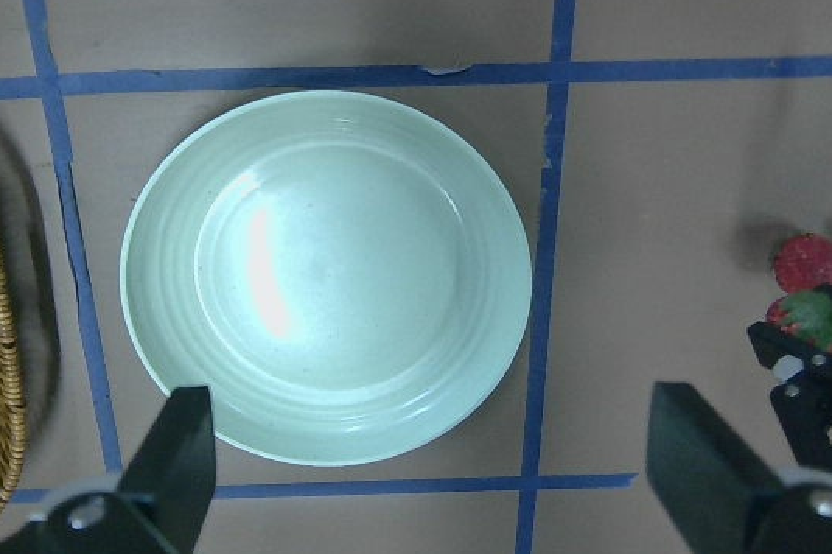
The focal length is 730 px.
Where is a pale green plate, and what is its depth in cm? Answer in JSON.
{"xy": [327, 276], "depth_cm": 36.7}
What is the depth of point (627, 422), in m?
0.410
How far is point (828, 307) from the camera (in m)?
0.299
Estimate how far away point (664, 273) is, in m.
0.377
